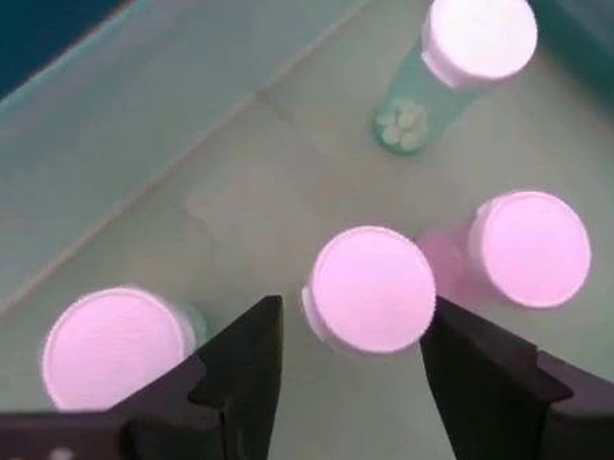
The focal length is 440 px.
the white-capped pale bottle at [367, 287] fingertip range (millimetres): 27
